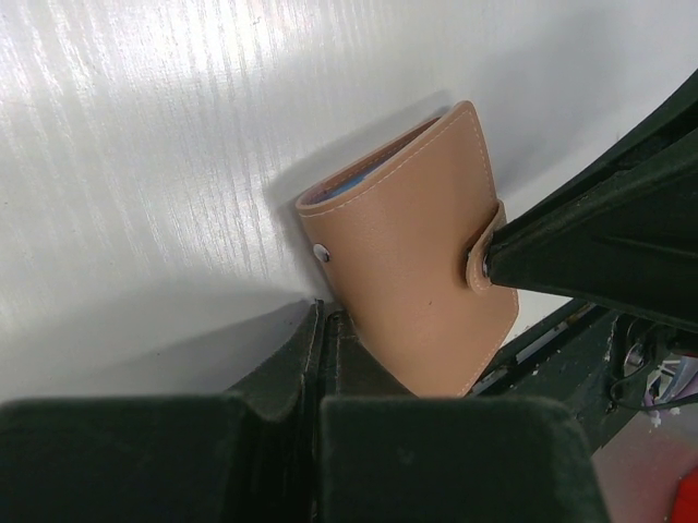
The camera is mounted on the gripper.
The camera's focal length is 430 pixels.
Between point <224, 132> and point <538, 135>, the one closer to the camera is point <224, 132>.
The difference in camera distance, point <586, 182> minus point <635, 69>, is -9.9 centimetres.
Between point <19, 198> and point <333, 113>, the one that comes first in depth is point <19, 198>.
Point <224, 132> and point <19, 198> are 5.1 centimetres apart.
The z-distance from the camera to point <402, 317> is 14.2 centimetres.
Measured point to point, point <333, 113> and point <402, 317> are 7.0 centimetres apart.
